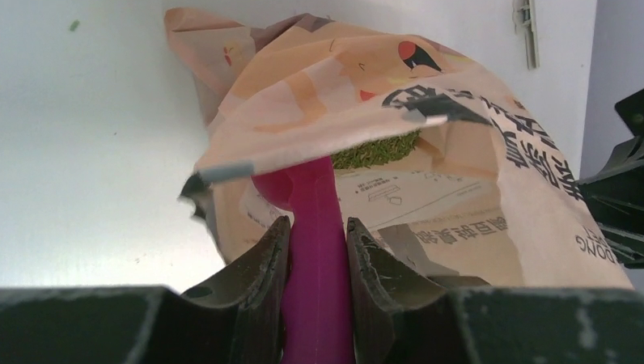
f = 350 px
### If I drew a straight line from the spot at pixel (574, 131) to the spot at pixel (94, 161), how long would it be, in cm?
about 68.4 cm

### If I drew a straight line from the spot at pixel (567, 150) to the spot at pixel (125, 208), how long would it be, in cm?
about 64.7 cm

### If I drew a straight line from the spot at pixel (353, 61) to the spot at pixel (154, 36), how long would it be, in cm?
about 15.3 cm

### From the camera, how far is the spot at pixel (94, 161), in cm?
about 22.8 cm

### Relative to the camera, is the spot at pixel (353, 61) nearer than the spot at pixel (574, 131)? (Y/N)
Y

### Is the spot at pixel (567, 150) further away from the camera than the spot at pixel (106, 160)? (Y/N)
Y

